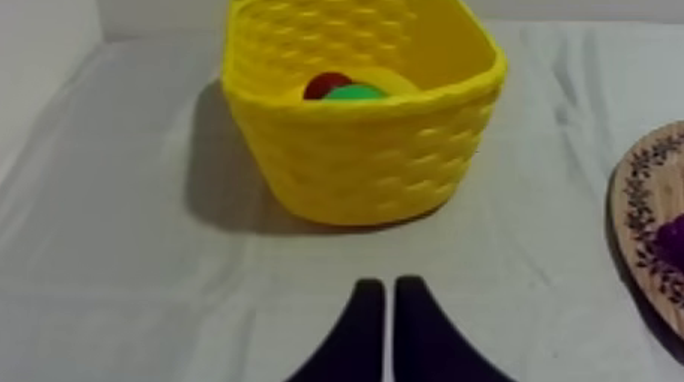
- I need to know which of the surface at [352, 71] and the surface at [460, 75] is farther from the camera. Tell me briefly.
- the surface at [352, 71]
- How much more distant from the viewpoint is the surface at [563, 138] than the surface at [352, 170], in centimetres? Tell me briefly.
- Something like 10.4 cm.
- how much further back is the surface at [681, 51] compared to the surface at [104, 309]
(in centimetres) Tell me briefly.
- 22.1 cm more distance.
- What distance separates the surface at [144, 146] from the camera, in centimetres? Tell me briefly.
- Depth: 50.9 cm.
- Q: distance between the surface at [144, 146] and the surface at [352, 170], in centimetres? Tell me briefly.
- ~24.1 cm
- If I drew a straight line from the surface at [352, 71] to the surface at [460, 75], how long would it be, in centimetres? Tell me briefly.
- Straight line: 14.2 cm.
